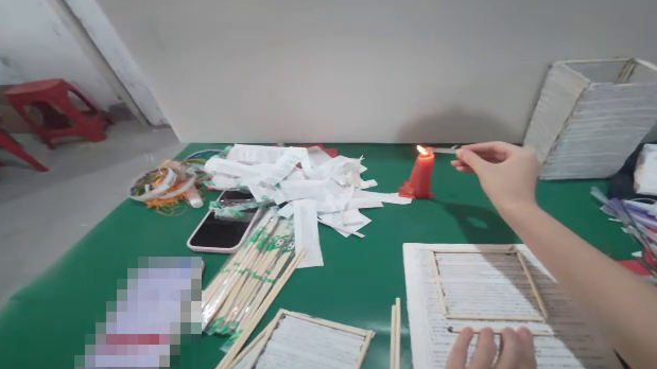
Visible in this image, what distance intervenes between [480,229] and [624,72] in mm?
390

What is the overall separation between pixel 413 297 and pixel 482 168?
20.8 cm

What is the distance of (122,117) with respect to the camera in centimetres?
284.9

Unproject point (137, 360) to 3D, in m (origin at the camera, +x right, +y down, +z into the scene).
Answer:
(-0.184, 0.227, 0.336)

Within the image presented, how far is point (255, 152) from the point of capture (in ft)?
1.88

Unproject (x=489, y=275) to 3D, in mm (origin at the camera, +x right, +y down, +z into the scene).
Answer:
(190, 142, 377)

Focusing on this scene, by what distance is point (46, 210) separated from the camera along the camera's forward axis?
5.948 ft

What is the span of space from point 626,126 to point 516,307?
36.7 cm

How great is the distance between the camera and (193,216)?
53.6 centimetres

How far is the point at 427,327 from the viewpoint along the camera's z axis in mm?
332

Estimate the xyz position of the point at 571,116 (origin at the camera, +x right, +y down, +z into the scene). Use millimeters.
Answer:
(328, -122, 430)

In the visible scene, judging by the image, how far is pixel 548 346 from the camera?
0.30 meters

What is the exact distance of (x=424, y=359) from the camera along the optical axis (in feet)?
1.01

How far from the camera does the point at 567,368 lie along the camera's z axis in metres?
0.28

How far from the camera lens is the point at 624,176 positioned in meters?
0.49

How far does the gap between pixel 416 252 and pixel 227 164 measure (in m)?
0.34
